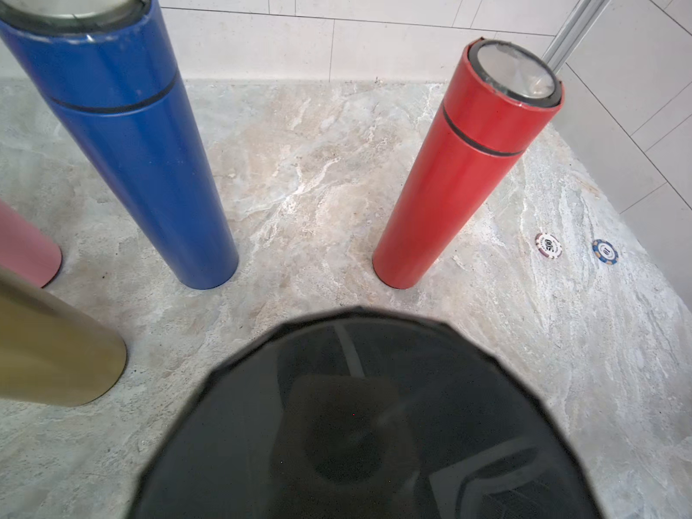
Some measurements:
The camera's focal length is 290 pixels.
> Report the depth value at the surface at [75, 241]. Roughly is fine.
About 31 cm.
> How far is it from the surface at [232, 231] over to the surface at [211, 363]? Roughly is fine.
Just about 14 cm.
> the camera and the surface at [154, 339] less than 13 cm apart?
nope
